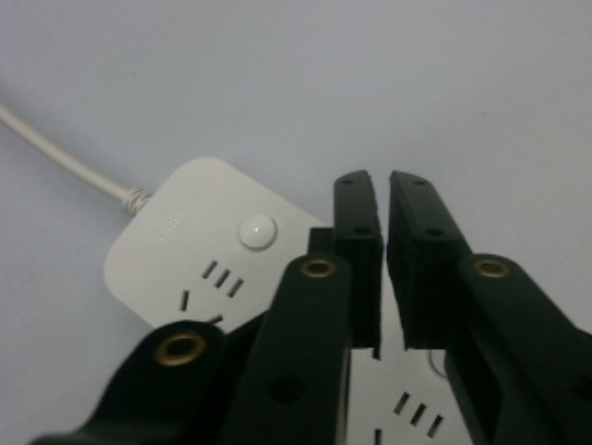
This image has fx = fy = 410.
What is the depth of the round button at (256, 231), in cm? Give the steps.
True size: about 1.5 cm
Opposite edges: (238, 231), (275, 231)
Size in pixels = 275 - 238 = 37 px
Distance from the camera = focal length * true size / size in pixels = 410 * 1.5 / 37 = 16.6 cm
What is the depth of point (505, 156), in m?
0.199
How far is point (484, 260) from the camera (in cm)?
7.9
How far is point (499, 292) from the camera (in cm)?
7.0
